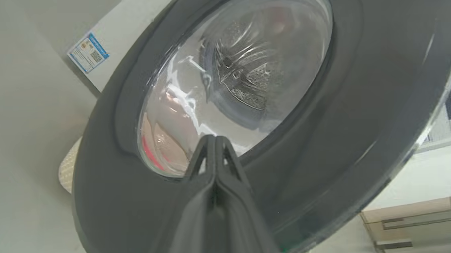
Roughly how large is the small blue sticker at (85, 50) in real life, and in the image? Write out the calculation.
Physical size ≈ 6.8 cm
Opposite edges: (79, 41), (97, 65)
Size in pixels = sqrt((97 - 79)^2 + (65 - 41)^2) = 30 px
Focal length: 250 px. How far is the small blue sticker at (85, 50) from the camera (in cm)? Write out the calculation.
Distance from the camera = focal length * physical size / size in pixels = 250 * 6.8 / 30 = 56.7 cm
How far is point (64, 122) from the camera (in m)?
0.548
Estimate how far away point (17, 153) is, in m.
0.453
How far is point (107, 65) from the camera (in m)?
0.590
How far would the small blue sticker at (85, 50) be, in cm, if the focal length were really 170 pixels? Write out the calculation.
Distance from the camera = focal length * physical size / size in pixels = 170 * 6.8 / 30 = 38.5 cm
